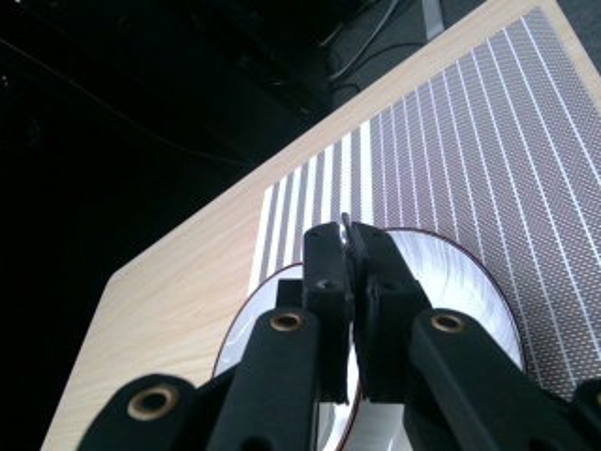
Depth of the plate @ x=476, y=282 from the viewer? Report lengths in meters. The camera is 0.200 meters from the plate @ x=476, y=282.
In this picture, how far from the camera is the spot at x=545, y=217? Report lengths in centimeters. Approximately 21.4 centimeters.
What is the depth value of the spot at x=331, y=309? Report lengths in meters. The camera is 0.078 meters from the spot at x=331, y=309.
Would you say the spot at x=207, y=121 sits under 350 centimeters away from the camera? yes
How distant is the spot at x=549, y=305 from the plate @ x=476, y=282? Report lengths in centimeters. Just about 3.4 centimeters.
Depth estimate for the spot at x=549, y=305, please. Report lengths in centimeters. Its depth is about 19.3 centimeters.
